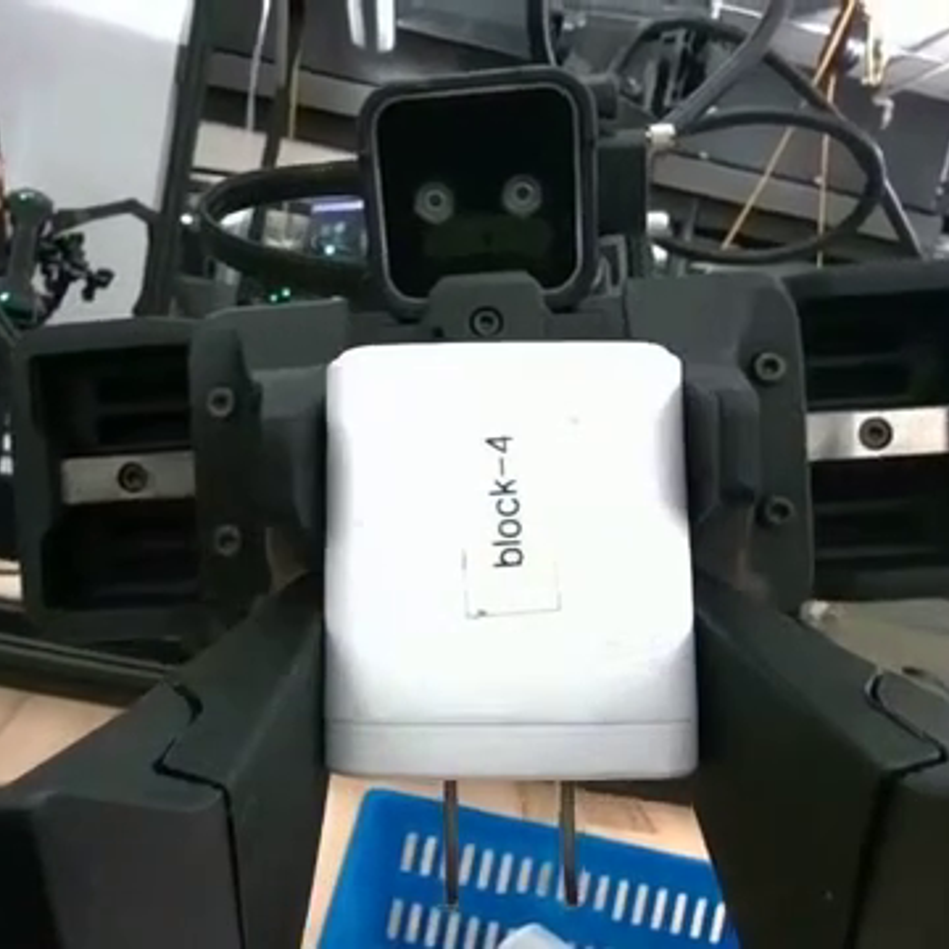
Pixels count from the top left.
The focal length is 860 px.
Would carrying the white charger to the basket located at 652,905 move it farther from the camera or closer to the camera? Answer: Farther
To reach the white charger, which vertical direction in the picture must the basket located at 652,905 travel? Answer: Up
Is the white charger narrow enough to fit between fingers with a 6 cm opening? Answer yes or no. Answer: Yes
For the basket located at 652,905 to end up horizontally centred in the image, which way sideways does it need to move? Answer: Left
